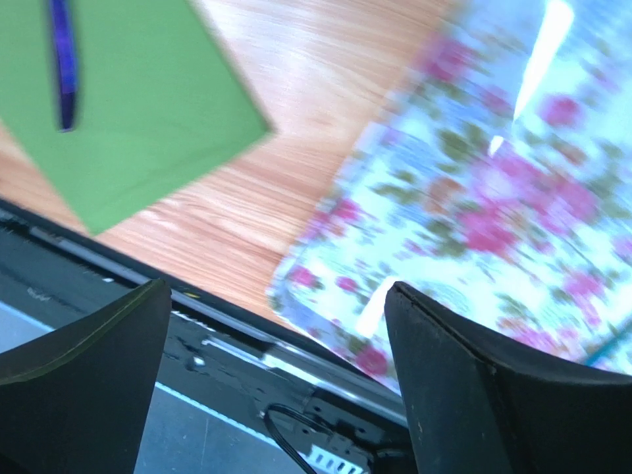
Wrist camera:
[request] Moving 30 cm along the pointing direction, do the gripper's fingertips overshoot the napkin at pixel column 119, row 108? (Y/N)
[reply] Y.
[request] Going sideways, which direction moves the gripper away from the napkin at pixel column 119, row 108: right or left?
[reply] Right.
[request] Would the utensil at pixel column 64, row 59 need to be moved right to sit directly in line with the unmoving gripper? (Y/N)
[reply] Y.
